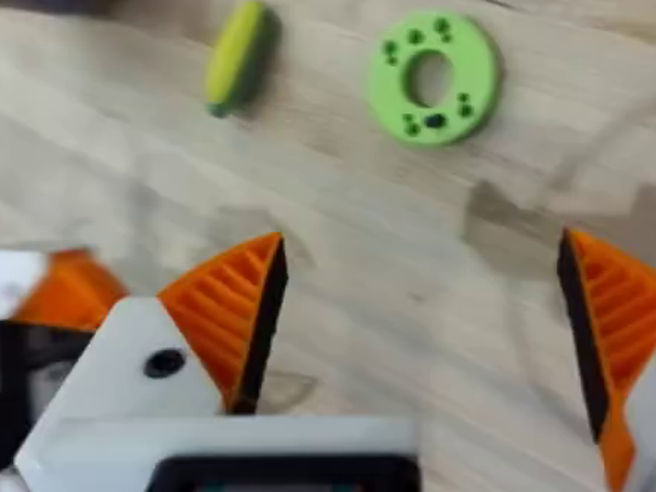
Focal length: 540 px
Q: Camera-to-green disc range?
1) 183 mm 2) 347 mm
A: 2
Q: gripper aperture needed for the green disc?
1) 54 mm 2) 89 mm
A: 2
